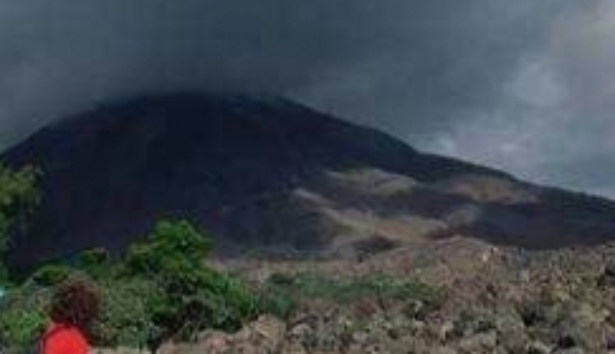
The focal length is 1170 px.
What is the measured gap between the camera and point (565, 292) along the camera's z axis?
22.8 metres

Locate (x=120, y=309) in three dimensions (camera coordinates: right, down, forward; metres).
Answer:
(-5.16, 3.66, 31.97)

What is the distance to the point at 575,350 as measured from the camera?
51.8 feet

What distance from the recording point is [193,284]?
33480mm

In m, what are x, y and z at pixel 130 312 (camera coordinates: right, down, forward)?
(-4.88, 3.73, 31.95)

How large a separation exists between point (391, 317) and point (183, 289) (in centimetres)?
1006

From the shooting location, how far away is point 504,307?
22.2 metres

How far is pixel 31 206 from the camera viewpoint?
201 feet

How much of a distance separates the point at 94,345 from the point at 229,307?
19.6ft

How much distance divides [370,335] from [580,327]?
16.3ft

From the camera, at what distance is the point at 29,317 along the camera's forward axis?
2831 centimetres

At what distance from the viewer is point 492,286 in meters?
28.3

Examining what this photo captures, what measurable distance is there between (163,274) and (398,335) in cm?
1613

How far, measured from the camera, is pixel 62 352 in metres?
6.97

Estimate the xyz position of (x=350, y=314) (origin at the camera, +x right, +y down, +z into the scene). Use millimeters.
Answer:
(963, 3115, 26356)

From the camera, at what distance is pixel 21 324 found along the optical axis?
27.7 m

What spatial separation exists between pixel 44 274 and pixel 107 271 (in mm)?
6378

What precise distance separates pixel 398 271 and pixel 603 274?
98.7 ft
